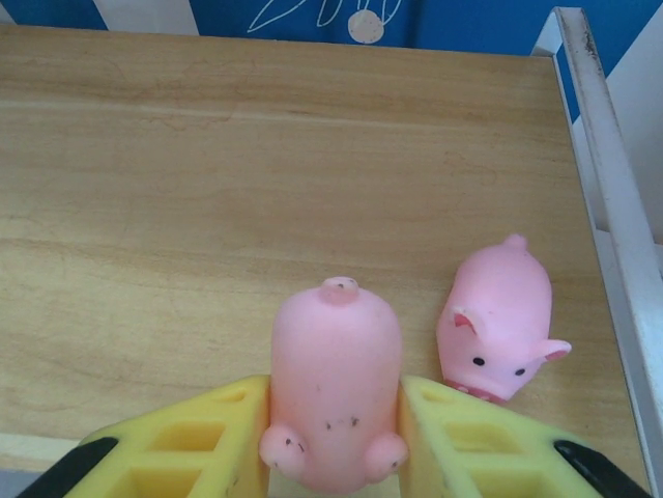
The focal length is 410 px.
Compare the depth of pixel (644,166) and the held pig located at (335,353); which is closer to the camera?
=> It's the held pig located at (335,353).
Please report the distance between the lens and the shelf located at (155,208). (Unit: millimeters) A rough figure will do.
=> Looks like 160 mm.
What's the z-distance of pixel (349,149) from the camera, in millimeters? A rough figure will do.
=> 173 mm, roughly.
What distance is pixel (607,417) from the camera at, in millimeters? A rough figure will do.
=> 124 mm from the camera.
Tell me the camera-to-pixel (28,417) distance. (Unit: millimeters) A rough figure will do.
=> That's 125 mm.
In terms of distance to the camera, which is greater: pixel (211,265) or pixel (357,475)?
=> pixel (211,265)
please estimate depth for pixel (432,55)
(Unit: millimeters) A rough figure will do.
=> That's 199 mm.
